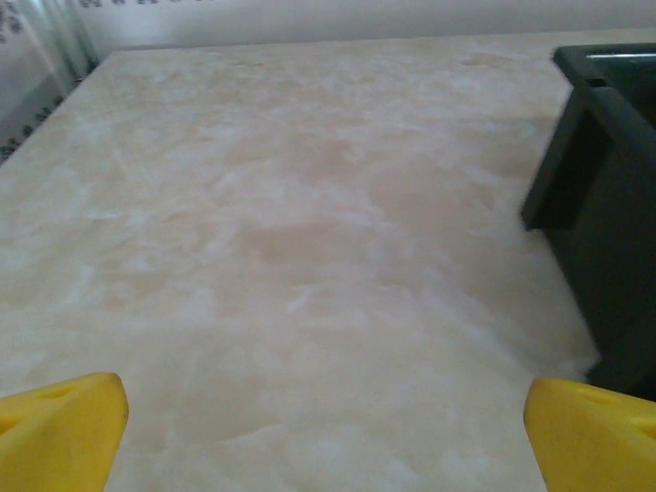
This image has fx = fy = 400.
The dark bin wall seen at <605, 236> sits 15 centimeters from the camera.
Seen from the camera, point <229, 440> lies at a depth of 15 centimeters.
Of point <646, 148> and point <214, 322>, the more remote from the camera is point <214, 322>.
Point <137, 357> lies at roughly 18 centimeters from the camera.
